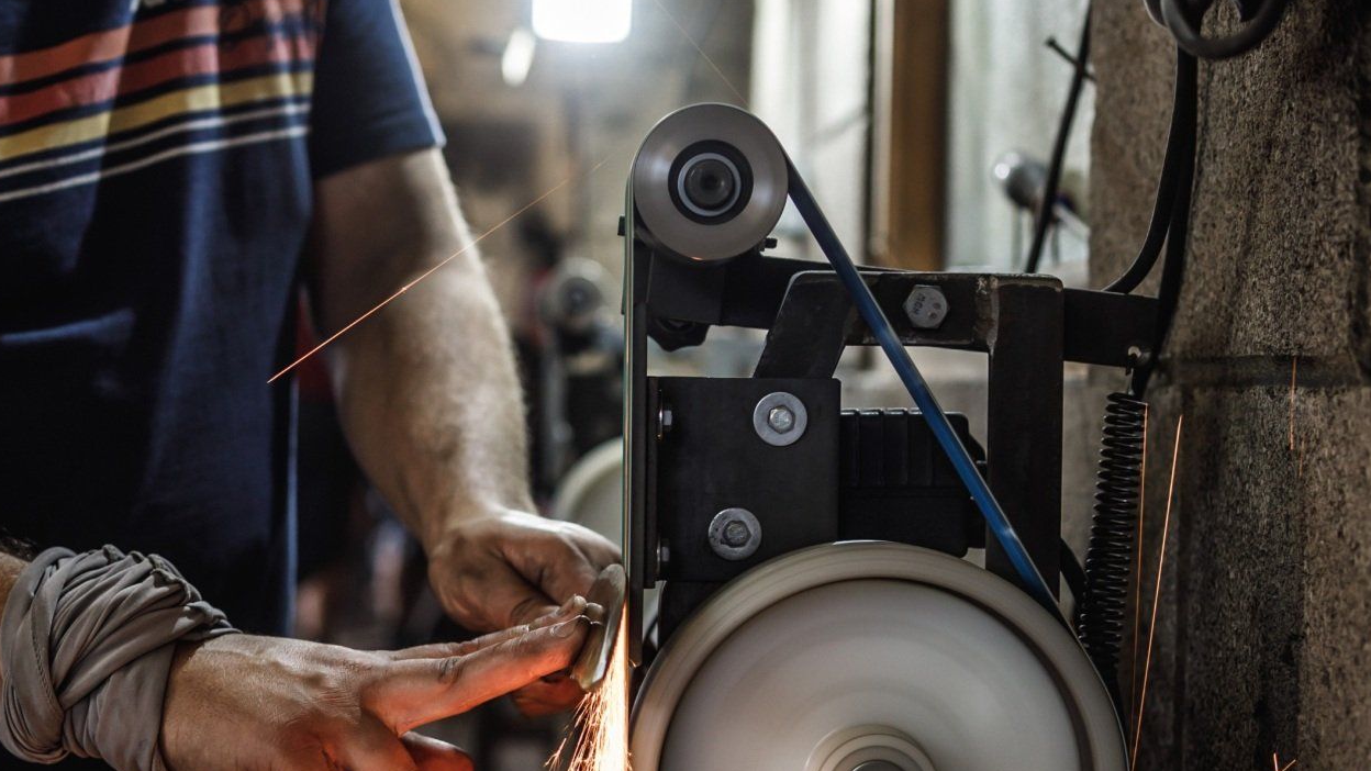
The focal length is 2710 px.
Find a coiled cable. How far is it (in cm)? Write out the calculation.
Position in the image: (1113, 537)
Edge pixels: (1110, 695), (1125, 391)
Size in the image = sqrt((1125 - 1110)^2 + (695 - 391)^2) = 304 px
Actual size ≈ 15.7 cm
Distance from the camera = focal length * actual size / size in the image = 2710 * 15.7 / 304 = 140.0 cm
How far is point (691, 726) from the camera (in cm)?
126.4
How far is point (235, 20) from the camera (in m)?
1.754
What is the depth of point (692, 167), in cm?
128.4
